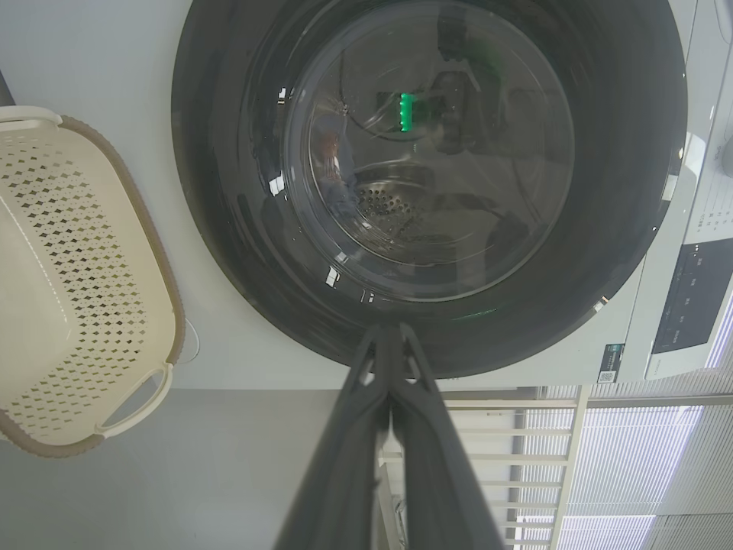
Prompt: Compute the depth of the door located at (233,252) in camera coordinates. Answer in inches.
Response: Around 16.7 inches.

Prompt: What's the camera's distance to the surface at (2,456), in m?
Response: The depth is 0.411 metres.

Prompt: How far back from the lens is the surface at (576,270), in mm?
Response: 377 millimetres or so.

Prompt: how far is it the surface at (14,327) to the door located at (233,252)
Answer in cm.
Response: roughly 27.5 centimetres

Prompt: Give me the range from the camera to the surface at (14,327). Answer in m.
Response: Around 0.446 metres.

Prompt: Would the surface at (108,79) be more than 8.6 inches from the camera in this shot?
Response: yes

